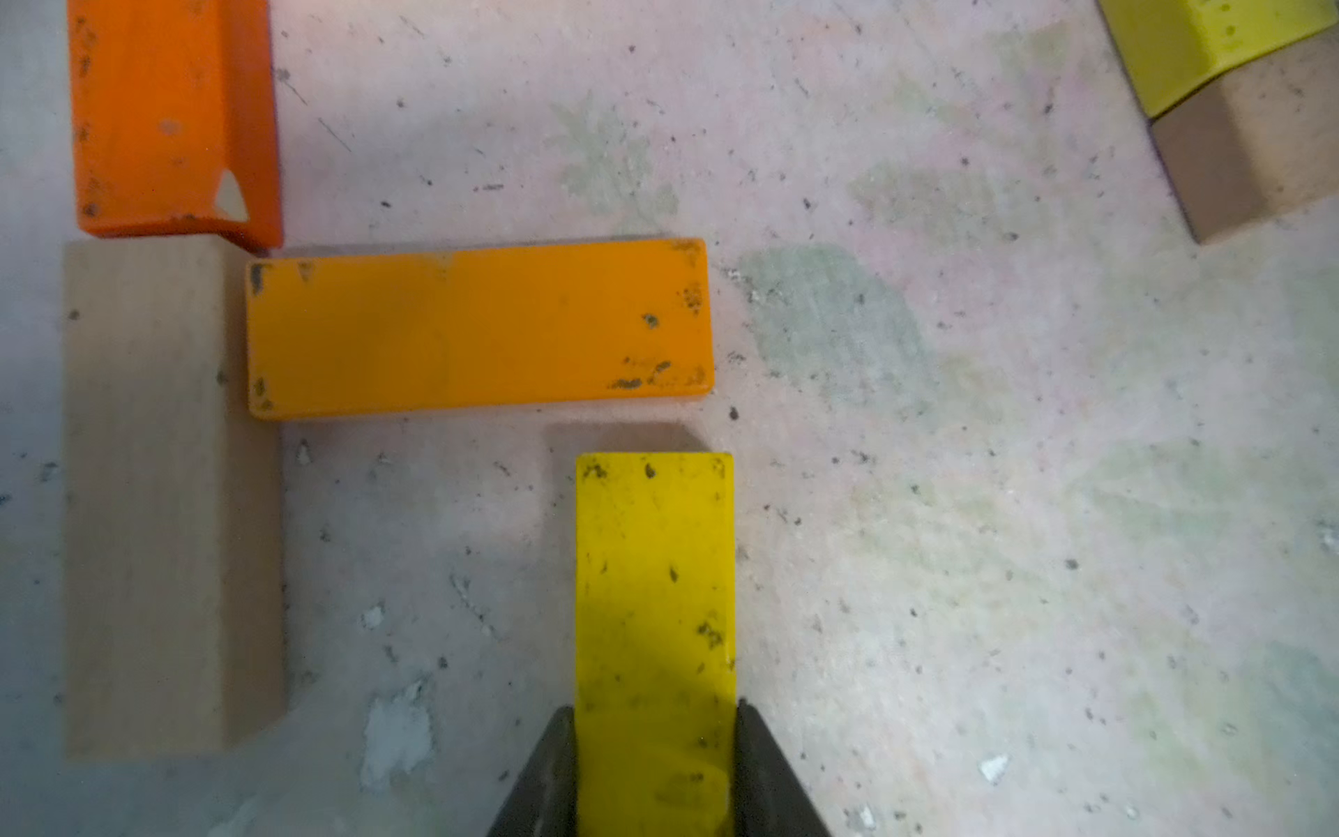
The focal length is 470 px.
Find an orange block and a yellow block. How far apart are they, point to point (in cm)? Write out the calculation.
Orange block: pixel (169, 62), depth ≈ 8.6 cm
Yellow block: pixel (653, 501), depth ≈ 8.3 cm
Difference across the image ≈ 11.6 cm
Depth difference = 8.6 - 8.3 = 0.3 cm
Total distance = √(difference across the image² + depth difference²) = √(11.6² + 0.3²) = 11.6 cm
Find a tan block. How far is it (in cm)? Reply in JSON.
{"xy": [174, 538], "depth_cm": 8.3}
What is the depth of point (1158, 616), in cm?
10.2
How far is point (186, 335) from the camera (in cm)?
8.5
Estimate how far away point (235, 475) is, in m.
0.088
